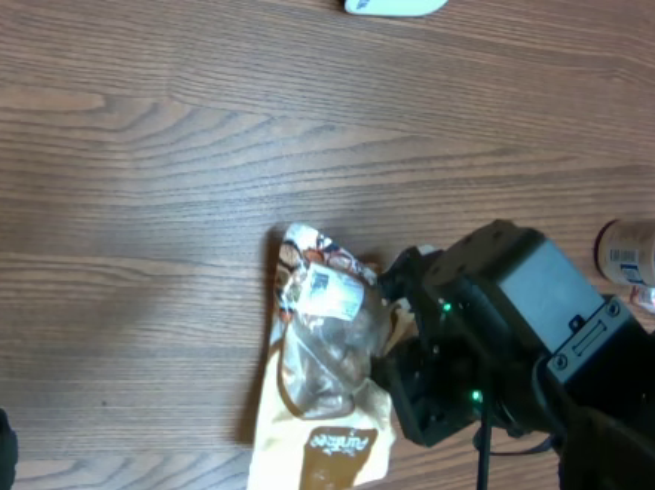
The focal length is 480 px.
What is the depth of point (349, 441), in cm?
42.4
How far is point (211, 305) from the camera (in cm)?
39.7
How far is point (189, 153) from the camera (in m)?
0.382
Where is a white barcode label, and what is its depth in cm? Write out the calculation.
Location: (333, 290)
Edge pixels: (326, 314), (338, 272)
Span in the image = √((338 − 326)² + (314 − 272)²) = 44 px
Physical span ≈ 3.6 cm
Depth = focal length × physical span / span in the image = 480 × 3.6 / 44 = 39.3 cm
